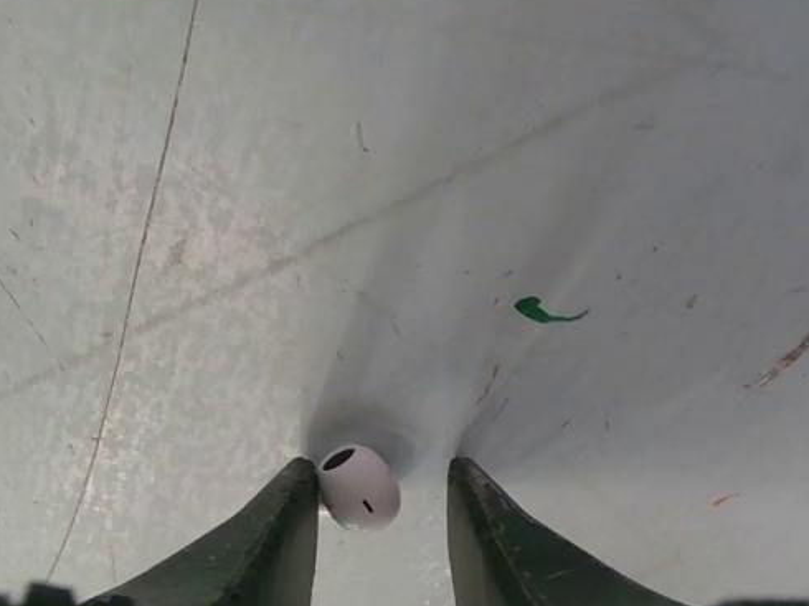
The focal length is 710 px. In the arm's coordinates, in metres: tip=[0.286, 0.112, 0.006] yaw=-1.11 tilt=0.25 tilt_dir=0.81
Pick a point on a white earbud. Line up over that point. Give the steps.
White earbud: pixel (360, 486)
Where the gripper would land: (378, 470)
Offset right in the picture ≈ -0.003 m
Offset up in the picture ≈ 0.000 m
Picture right, in the arm's axes = (cos(yaw), sin(yaw)) = (cos(-1.11), sin(-1.11)) = (0.445, -0.896)
Picture up, in the arm's axes = (-sin(yaw), cos(yaw)) = (0.896, 0.445)
Move = offset right × picture right + offset up × picture up = -0.003 × (0.445, -0.896) + 0.000 × (0.896, 0.445) = (-0.001, 0.003) m
Goal = tip + move = (0.286, 0.112) + (-0.001, 0.003) = (0.285, 0.115) m
Distance to move = √((-0.001)² + 0.003²) = 0.003 m
Lined up already (within 0.02 m)? 0.003 < 0.02, so yes
